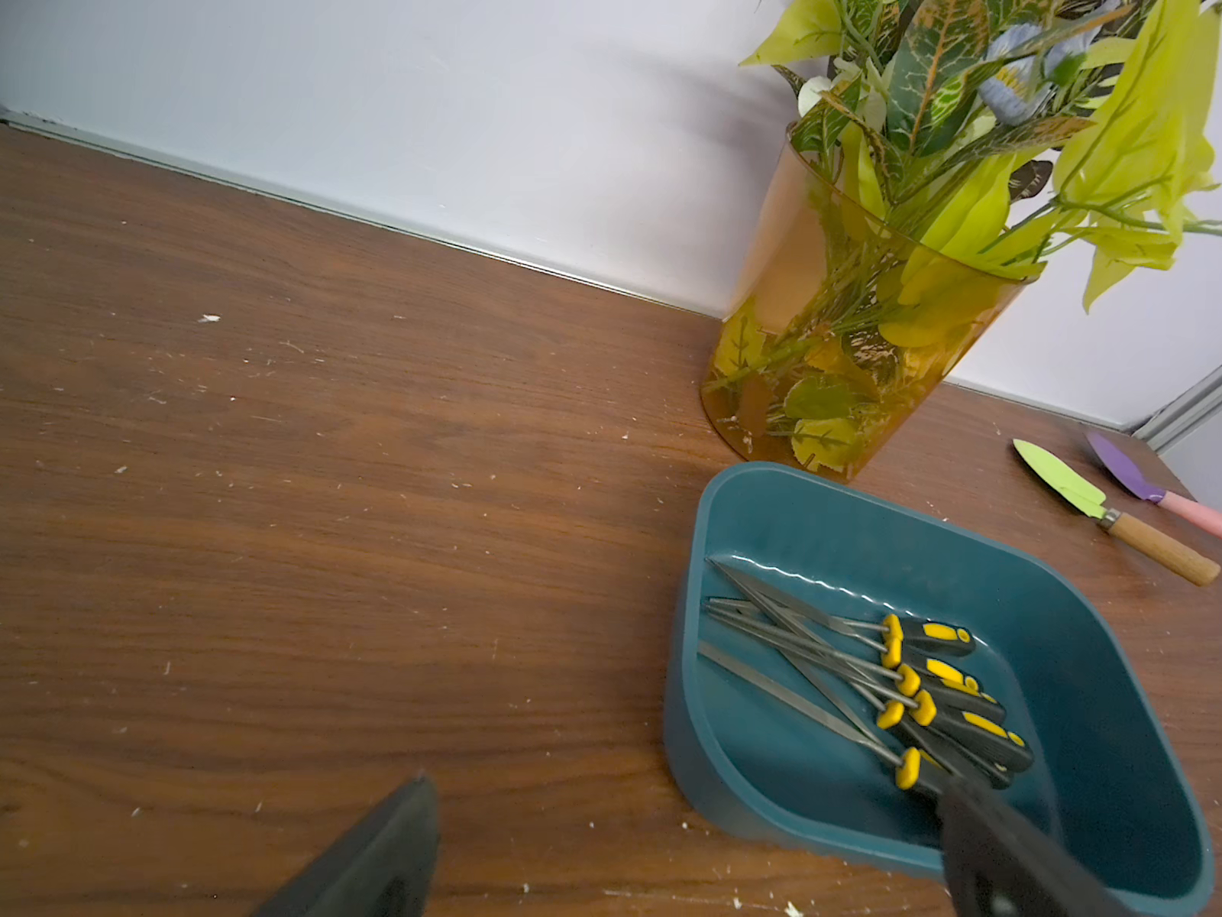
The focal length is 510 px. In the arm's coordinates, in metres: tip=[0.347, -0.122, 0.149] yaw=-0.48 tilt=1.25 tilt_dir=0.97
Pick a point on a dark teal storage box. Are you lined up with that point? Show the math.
Dark teal storage box: at (790, 788)
Going straight down, the gripper lands at: (558, 901)
Gap right in the image ≈ 0.100 m
Gap up in the image ≈ 0.044 m
Image right, in the arm's axes = (cos(yaw), sin(yaw)) = (cos(-0.48), sin(-0.48)) = (0.887, -0.462)
Image up, in the arm's axes = (-sin(yaw), cos(yaw)) = (0.462, 0.887)
Move = gap right × image right + gap up × image up = 0.100 × (0.887, -0.462) + 0.044 × (0.462, 0.887) = (0.109, -0.007) m
Target = tip + move = (0.347, -0.122) + (0.109, -0.007) = (0.456, -0.129) m
Length of the move = √(0.109² + (-0.007)²) = 0.109 m
Lined up (within 0.02 m)? 0.109 ≥ 0.02, so no
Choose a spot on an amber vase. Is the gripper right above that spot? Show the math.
Amber vase: at (861, 313)
Going straight down, the gripper lands at: (558, 901)
Gap right in the image ≈ 0.113 m
Gap up in the image ≈ 0.246 m
Image right, in the arm's axes = (cos(yaw), sin(yaw)) = (cos(-0.48), sin(-0.48)) = (0.887, -0.462)
Image up, in the arm's axes = (-sin(yaw), cos(yaw)) = (0.462, 0.887)
Move = gap right × image right + gap up × image up = 0.113 × (0.887, -0.462) + 0.246 × (0.462, 0.887) = (0.214, 0.166) m
Target = tip + move = (0.347, -0.122) + (0.214, 0.166) = (0.561, 0.044) m
Length of the move = √(0.214² + 0.166²) = 0.271 m
Lined up (within 0.02 m)? 0.271 ≥ 0.02, so no
